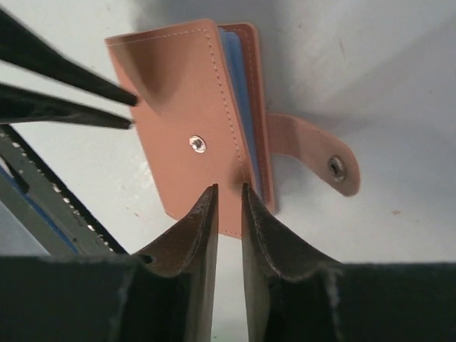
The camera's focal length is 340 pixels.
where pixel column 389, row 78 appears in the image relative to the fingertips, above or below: above
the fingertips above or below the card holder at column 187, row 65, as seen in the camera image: below
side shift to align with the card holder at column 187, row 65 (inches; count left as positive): 0.7
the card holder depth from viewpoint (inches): 5.3
